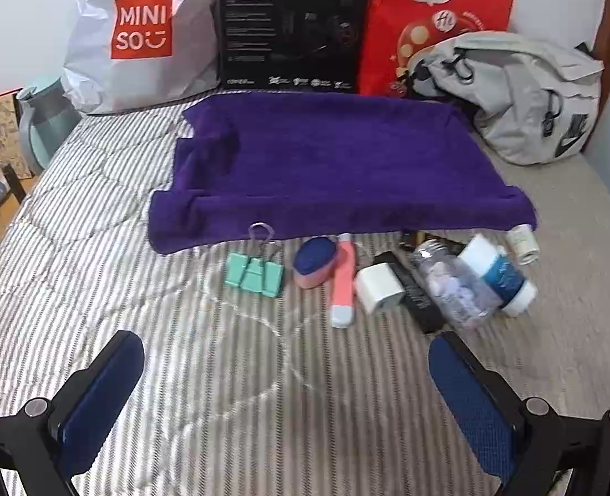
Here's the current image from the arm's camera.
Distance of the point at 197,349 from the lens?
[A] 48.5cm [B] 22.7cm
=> [B]
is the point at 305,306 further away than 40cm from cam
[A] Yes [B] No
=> [B]
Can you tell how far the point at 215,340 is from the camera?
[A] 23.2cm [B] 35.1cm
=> [A]
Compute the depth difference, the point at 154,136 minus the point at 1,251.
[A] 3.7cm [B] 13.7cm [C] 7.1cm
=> [B]
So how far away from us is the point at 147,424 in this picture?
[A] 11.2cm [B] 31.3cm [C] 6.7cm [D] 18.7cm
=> [D]
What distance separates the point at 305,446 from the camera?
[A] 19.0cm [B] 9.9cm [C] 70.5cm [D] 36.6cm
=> [A]
